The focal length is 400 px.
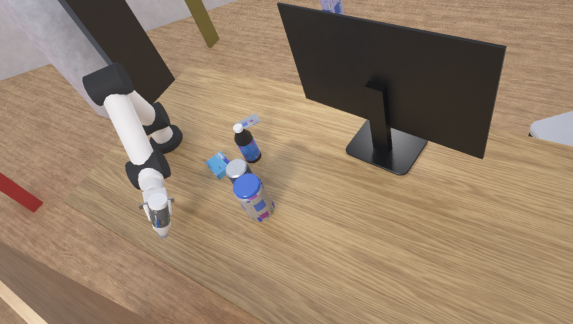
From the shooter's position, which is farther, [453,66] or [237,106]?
[237,106]

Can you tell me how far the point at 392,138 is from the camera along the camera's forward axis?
1280 mm

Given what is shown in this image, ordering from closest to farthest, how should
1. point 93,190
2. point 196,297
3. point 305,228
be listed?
point 305,228 < point 93,190 < point 196,297

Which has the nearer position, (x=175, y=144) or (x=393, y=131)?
(x=393, y=131)

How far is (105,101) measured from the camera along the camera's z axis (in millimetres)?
1178

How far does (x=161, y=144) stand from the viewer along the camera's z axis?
1.515 m

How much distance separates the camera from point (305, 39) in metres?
1.115

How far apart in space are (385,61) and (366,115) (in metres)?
0.246

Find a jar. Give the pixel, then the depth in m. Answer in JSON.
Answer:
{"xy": [253, 197], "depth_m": 1.130}

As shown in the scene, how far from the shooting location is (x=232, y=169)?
124.4 centimetres

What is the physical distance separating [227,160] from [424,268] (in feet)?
2.386

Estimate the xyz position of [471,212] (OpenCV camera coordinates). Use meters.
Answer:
(0.502, 0.137, 1.076)

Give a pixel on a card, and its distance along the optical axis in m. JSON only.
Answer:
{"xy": [249, 121], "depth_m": 1.516}

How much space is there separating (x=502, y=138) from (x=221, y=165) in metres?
0.900

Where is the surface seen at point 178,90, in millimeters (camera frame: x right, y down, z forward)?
(-477, -315, 1752)

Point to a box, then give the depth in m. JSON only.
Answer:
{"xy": [218, 165], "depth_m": 1.386}

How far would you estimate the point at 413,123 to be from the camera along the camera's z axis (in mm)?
1104

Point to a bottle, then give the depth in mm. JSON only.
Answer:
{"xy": [246, 144], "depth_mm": 1307}

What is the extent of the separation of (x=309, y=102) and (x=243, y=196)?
534 mm

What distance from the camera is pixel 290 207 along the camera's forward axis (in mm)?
1236

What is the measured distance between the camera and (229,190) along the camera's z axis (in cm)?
134.0
